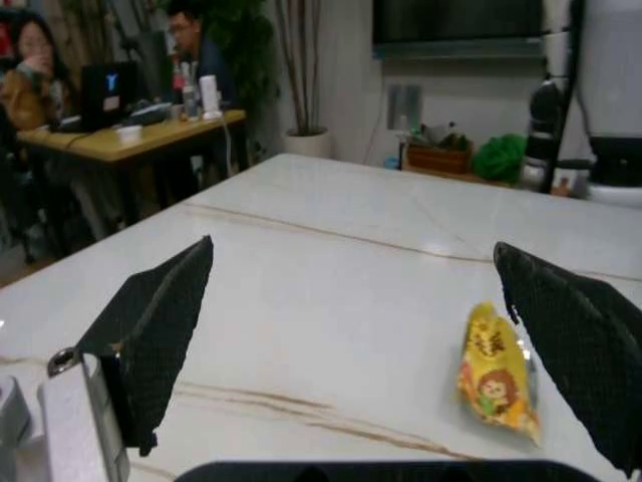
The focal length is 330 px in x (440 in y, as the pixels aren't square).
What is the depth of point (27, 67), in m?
1.677
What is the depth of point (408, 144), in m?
2.022
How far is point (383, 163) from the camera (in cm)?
253.8
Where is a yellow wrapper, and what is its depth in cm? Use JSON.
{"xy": [497, 376], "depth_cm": 29.7}
